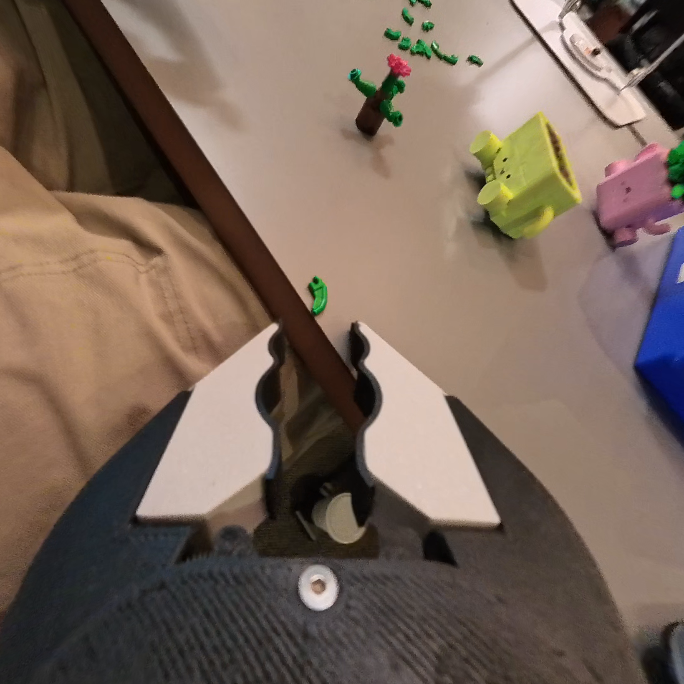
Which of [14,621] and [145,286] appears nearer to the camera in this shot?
[14,621]

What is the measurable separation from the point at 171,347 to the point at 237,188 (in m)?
0.081

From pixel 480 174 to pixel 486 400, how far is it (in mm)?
180

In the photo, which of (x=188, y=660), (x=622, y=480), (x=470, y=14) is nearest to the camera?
(x=188, y=660)

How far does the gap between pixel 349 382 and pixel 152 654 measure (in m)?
0.116

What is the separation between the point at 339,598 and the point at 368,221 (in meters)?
0.177

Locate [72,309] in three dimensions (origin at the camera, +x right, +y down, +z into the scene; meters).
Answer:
(-0.116, -0.014, 0.137)

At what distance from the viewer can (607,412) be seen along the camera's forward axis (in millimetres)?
221

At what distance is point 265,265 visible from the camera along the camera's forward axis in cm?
16.1

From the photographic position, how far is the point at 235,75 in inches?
7.40

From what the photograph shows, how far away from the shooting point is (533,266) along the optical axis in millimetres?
248

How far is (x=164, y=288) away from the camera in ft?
0.516

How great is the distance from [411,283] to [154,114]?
16.2 centimetres

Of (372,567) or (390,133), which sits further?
(390,133)

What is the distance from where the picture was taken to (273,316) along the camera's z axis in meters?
0.175

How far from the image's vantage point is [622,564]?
17.7cm

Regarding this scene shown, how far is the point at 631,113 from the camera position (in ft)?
1.644

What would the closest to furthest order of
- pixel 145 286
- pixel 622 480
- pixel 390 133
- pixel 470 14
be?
pixel 145 286, pixel 622 480, pixel 390 133, pixel 470 14

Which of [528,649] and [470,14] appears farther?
[470,14]

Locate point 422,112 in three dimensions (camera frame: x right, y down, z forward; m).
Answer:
(0.058, -0.171, 0.262)

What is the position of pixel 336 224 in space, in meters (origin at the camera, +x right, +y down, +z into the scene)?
(-0.004, -0.061, 0.179)

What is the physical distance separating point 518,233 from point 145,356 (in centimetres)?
24.4

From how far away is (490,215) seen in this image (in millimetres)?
234
